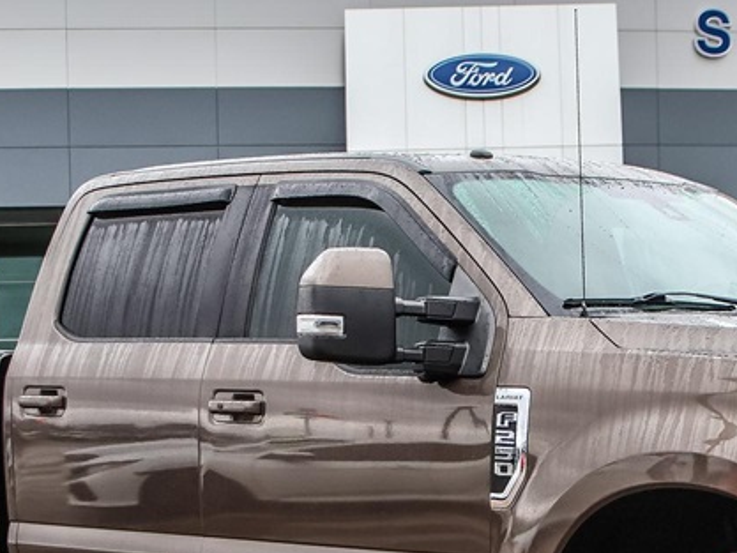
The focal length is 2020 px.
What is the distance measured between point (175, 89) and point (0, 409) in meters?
31.7

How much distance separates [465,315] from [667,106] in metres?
34.2

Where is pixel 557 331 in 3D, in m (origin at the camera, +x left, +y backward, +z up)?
(-0.54, -5.81, -0.16)

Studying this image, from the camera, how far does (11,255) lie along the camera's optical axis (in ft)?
133

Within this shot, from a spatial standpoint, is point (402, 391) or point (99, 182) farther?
point (99, 182)

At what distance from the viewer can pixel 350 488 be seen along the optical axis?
6177 millimetres

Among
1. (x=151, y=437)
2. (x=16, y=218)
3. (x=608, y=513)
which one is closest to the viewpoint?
(x=608, y=513)

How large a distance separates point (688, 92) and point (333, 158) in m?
33.6

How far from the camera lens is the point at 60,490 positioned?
23.4ft

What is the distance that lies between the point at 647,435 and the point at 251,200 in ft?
6.54

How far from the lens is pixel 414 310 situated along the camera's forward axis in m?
5.93

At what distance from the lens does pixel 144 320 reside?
7.10 metres

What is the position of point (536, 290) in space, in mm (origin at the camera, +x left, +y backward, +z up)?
(-496, -5969, -41)

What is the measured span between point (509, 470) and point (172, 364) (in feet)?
4.94

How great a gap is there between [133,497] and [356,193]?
4.25 ft

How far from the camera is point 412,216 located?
6377mm

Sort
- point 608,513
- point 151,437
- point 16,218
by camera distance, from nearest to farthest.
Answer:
point 608,513 → point 151,437 → point 16,218

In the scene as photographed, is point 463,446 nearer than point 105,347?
Yes

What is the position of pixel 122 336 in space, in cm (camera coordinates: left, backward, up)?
(86, -715, -21)

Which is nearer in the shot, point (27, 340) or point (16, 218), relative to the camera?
point (27, 340)

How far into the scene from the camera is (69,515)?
23.3 feet

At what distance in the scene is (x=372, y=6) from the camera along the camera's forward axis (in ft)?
129

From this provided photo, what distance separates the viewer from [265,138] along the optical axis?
3859cm
